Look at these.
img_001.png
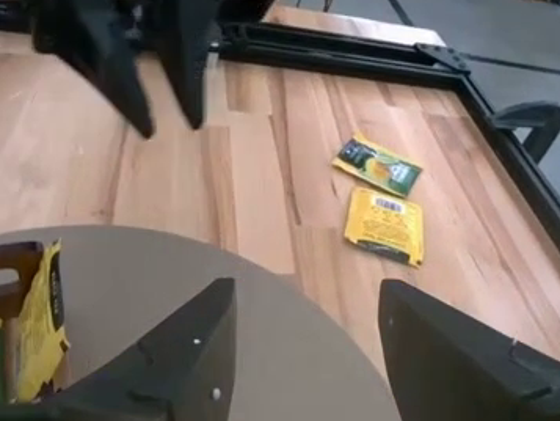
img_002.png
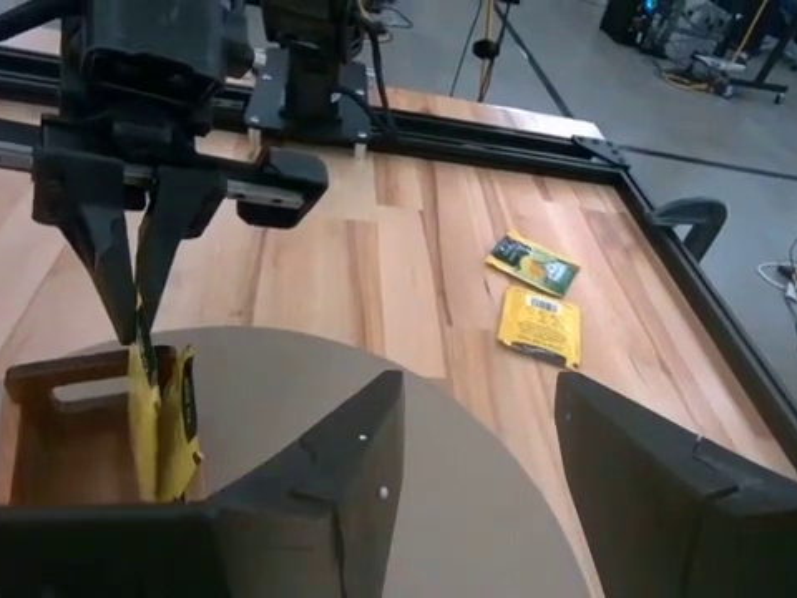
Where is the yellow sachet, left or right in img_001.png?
right

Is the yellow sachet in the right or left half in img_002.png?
right

